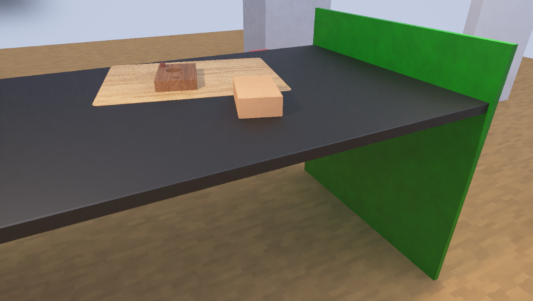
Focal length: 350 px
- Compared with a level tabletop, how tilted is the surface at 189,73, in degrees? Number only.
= 0
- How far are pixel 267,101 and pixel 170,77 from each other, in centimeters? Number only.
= 35.3
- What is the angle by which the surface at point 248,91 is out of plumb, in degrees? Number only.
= 90
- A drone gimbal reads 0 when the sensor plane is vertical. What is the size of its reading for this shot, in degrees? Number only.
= 28
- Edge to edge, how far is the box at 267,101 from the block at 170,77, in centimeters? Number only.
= 11.3
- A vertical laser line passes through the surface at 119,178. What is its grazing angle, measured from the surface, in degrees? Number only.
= 90
